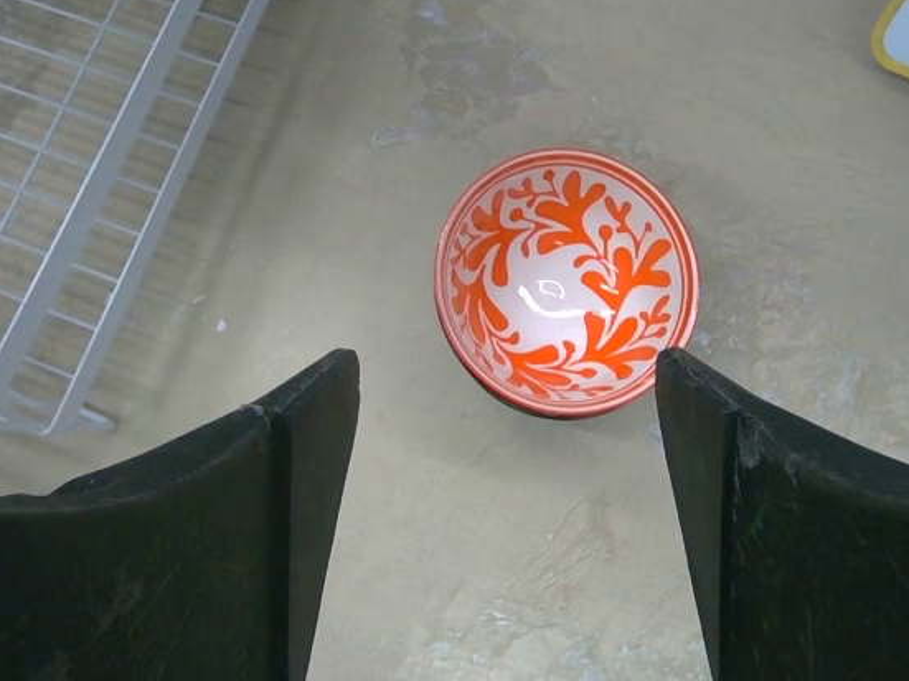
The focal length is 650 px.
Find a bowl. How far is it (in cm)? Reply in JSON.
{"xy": [568, 264], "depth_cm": 32.0}
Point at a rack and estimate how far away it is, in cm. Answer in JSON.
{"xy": [113, 33], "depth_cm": 41.8}
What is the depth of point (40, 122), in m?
0.407
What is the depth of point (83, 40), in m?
0.418
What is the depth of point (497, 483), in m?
0.358
